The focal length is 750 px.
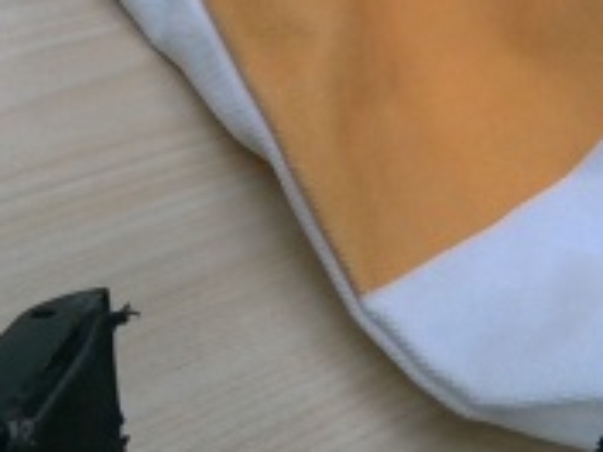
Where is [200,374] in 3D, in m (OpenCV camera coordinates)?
(-0.020, 0.030, 0.149)

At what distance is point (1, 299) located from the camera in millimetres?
153

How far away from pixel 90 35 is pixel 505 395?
0.146 metres

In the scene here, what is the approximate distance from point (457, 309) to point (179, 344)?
0.061 metres

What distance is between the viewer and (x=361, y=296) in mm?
160

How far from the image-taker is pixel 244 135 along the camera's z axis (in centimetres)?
18.3

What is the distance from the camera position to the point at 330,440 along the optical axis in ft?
0.476

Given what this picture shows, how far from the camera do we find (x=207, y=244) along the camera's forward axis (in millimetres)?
170

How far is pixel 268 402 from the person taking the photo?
0.148 meters

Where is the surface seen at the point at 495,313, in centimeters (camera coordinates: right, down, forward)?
(4.3, 2.0, 16.5)

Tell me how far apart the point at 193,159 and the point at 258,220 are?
0.080ft

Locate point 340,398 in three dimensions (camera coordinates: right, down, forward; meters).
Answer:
(0.008, 0.036, 0.151)

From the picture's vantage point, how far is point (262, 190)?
0.184 metres

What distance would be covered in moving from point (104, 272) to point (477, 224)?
8.9 cm

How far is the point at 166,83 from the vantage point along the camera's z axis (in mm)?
203

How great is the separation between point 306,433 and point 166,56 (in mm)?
115

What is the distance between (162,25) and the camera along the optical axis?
204 millimetres

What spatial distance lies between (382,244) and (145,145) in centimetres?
6.4
